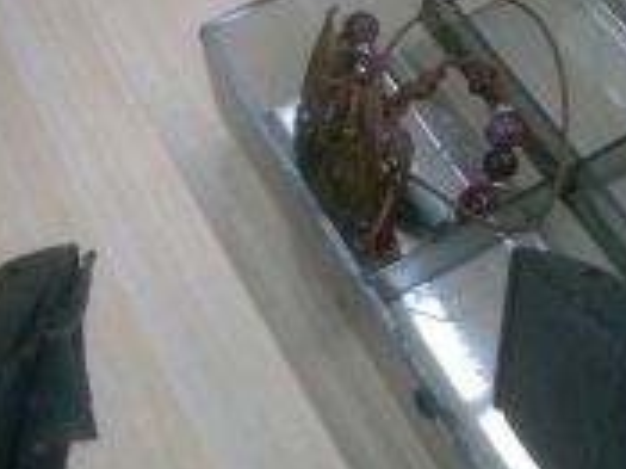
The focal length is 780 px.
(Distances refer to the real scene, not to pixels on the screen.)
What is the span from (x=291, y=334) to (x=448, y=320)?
0.122 ft

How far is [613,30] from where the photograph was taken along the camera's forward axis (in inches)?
8.55

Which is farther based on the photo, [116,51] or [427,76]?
[116,51]

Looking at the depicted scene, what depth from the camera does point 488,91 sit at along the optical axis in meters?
0.186

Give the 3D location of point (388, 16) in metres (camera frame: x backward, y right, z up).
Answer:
(-0.197, 0.018, 0.054)

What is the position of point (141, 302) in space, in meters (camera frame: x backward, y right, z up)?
(-0.190, -0.043, -0.017)

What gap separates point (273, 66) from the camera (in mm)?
186

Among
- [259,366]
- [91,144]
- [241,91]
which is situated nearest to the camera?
[241,91]

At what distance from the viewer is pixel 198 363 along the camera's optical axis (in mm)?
184

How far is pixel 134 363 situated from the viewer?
184 mm

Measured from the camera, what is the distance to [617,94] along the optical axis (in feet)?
0.690

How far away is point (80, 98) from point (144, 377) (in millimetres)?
82

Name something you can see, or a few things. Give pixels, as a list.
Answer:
- beaded bracelet (413, 123)

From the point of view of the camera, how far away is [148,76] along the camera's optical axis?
0.215 metres

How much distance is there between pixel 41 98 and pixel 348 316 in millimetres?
111

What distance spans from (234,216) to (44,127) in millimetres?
60

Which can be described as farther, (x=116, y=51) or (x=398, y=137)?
(x=116, y=51)

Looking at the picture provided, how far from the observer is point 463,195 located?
0.191m
